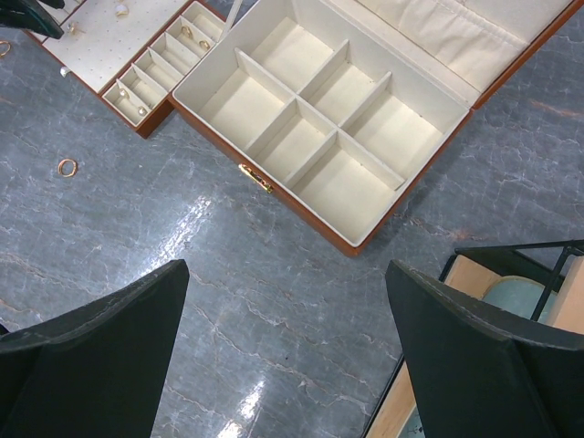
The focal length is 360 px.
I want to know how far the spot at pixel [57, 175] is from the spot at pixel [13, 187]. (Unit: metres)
They're about 0.050 m apart.
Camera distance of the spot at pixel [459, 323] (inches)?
3.4 in, roughly.
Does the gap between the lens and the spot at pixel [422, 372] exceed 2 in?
yep
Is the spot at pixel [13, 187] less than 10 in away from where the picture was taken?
nope
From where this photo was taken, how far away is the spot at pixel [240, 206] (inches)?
Estimated at 14.9 in.
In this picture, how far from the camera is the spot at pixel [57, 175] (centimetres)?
Somewhere near 38.9 cm.
